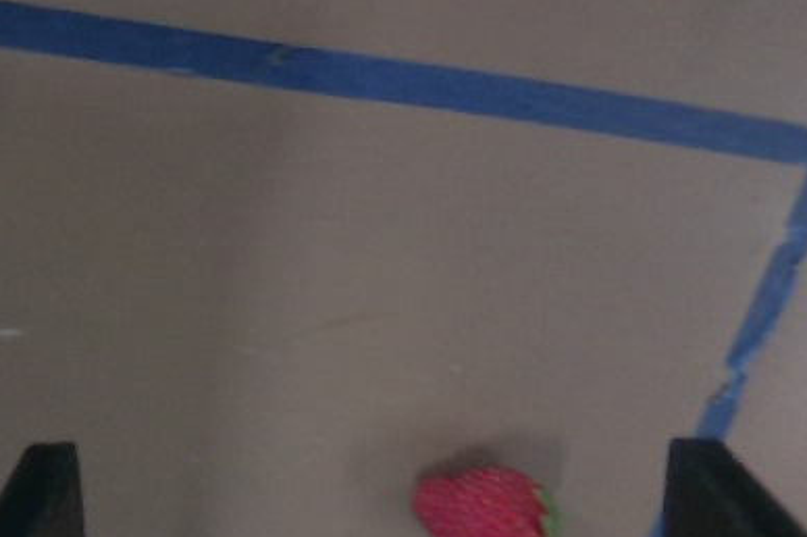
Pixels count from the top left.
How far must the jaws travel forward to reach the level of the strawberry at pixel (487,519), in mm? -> 93
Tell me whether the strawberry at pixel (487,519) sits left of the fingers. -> Nope.
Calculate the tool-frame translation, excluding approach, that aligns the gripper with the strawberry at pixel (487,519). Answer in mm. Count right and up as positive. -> 37, -60
